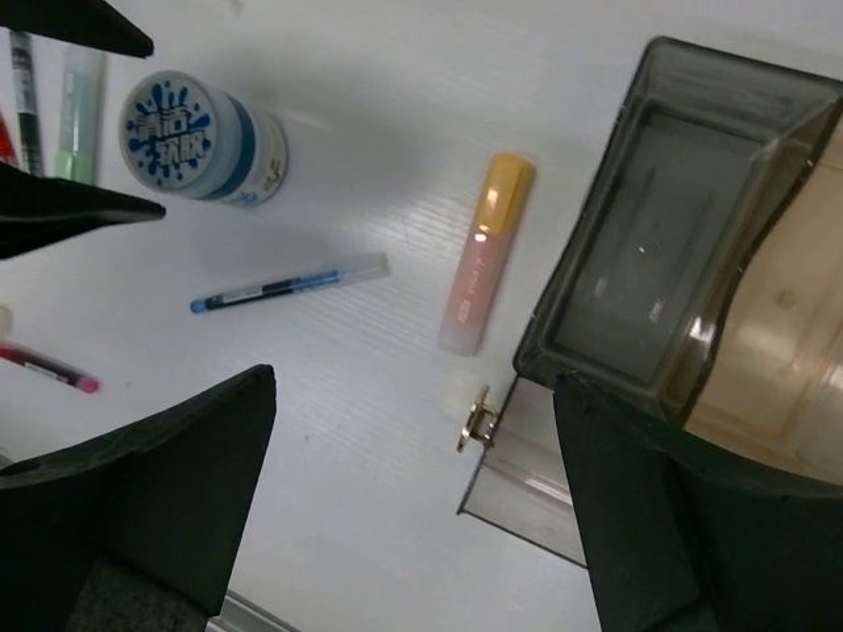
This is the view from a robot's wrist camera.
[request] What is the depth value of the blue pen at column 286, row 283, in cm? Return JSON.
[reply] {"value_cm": 33.3}
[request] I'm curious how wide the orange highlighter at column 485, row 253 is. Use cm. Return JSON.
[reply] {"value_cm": 2.7}
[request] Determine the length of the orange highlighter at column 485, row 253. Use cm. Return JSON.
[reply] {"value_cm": 11.7}
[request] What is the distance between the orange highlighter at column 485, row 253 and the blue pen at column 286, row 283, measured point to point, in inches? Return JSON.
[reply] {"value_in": 5.2}
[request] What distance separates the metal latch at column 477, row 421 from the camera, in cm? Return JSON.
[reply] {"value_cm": 28.5}
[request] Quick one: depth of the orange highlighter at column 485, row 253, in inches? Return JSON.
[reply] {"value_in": 11.5}
